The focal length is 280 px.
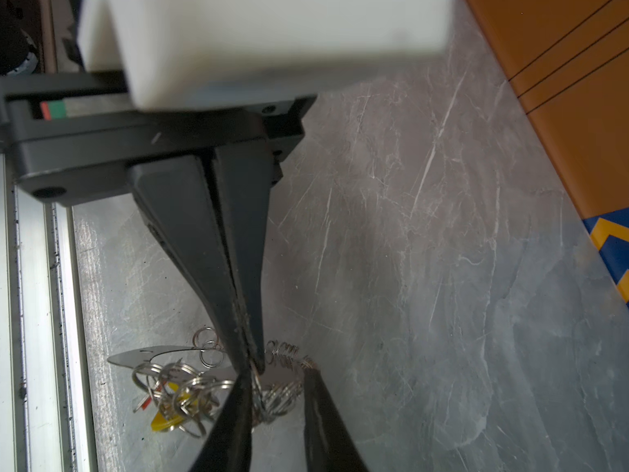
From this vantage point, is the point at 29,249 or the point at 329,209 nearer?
the point at 29,249

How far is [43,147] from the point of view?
0.062 metres

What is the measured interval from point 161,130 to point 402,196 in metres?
0.353

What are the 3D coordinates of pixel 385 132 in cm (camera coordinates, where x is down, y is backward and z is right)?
(-14.0, -41.0, 9.9)

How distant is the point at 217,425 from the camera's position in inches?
2.68

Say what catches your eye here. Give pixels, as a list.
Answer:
- keys (173,403)

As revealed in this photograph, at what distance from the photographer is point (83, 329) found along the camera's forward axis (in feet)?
0.727

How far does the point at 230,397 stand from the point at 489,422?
1.247ft

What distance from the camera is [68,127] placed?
6.6 cm

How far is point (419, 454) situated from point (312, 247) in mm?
225

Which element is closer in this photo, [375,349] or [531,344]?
[375,349]

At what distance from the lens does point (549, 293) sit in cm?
44.0

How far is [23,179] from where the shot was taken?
6.1cm

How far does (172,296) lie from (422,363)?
0.282m

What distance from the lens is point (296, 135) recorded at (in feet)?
0.426

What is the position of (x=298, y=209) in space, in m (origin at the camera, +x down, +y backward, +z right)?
(-0.030, -0.327, -0.022)

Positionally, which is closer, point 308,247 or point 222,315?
point 222,315

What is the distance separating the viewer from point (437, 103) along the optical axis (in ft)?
1.534
